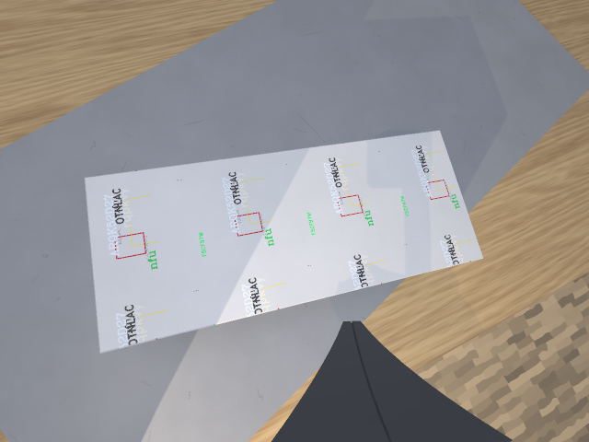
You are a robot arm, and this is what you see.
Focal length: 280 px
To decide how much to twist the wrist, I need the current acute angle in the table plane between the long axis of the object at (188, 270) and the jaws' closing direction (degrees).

12°

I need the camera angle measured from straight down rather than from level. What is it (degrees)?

15°

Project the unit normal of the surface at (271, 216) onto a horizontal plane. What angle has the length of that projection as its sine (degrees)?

0°

